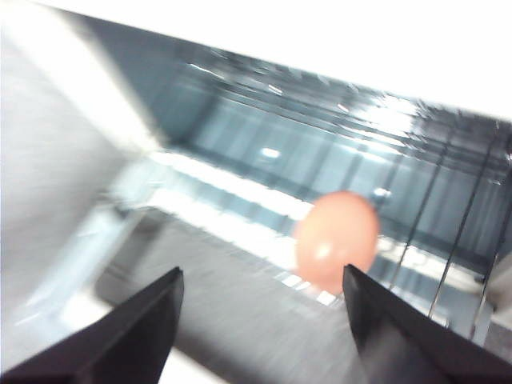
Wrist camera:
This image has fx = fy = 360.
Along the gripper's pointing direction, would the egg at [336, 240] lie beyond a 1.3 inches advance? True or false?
true
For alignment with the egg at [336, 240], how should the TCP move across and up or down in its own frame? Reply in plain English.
The alignment correction needed for the egg at [336, 240] in the gripper's own frame is 1.6 inches right and 1.0 inches down.
